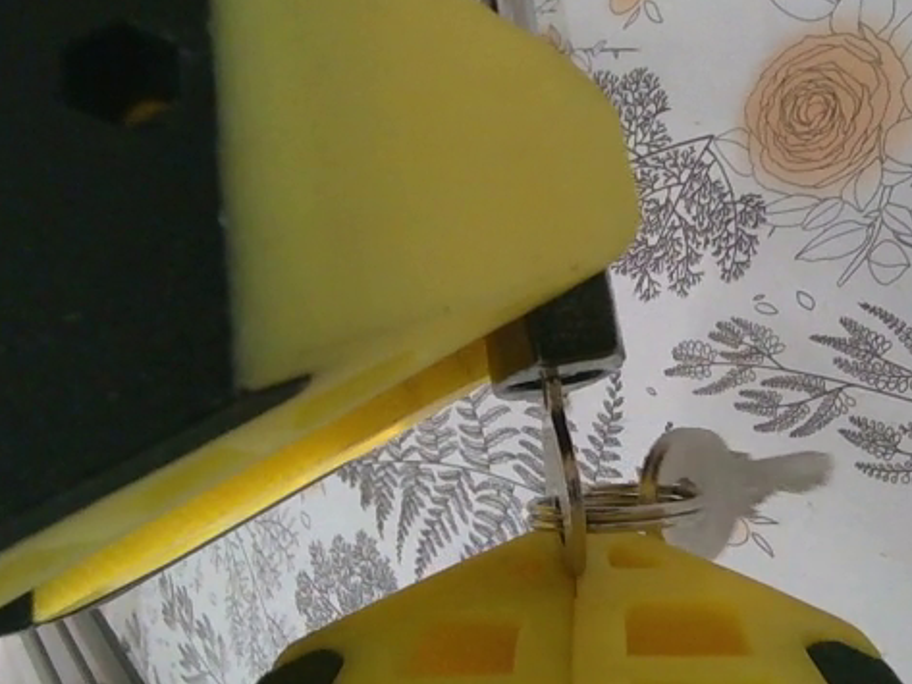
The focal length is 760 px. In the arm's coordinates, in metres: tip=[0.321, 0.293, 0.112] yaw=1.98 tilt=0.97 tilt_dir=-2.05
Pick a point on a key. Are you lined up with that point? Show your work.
Key: at (735, 482)
Going straight down, the gripper lands at: (869, 520)
Error right in the picture ≈ -0.031 m
Error up in the picture ≈ 0.008 m
Picture right, in the arm's axes = (cos(yaw), sin(yaw)) = (cos(1.98), sin(1.98)) = (-0.398, 0.917)
Picture up, in the arm's axes = (-sin(yaw), cos(yaw)) = (-0.917, -0.398)
Move = error right × picture right + error up × picture up = -0.031 × (-0.398, 0.917) + 0.008 × (-0.917, -0.398) = (0.005, -0.032) m
Goal = tip + move = (0.321, 0.293) + (0.005, -0.032) = (0.326, 0.261) m
Distance to move = √(0.005² + (-0.032)²) = 0.032 m
Lined up (within 0.02 m)? 0.032 ≥ 0.02, so no
